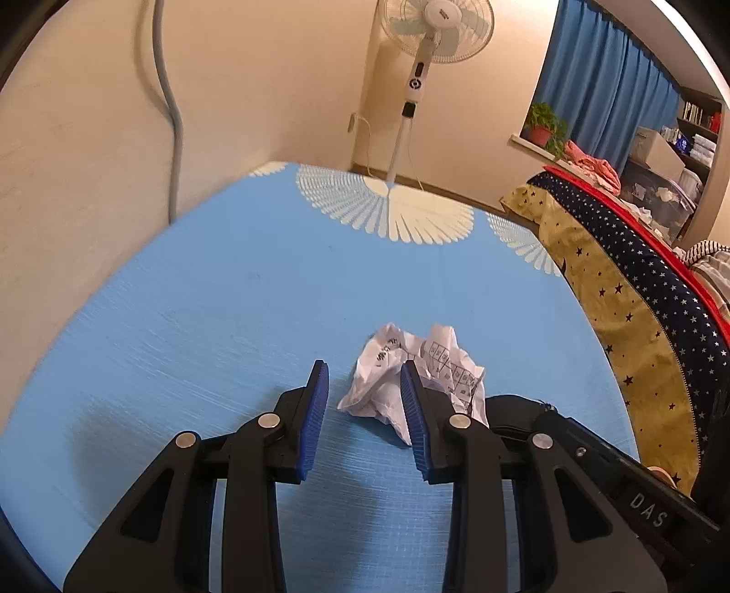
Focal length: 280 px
Find the distance between the surface at (404, 66) and the camera.
That's 0.963 m.
Point to a crumpled paper. Not visible? Then just say "skip".
(382, 374)
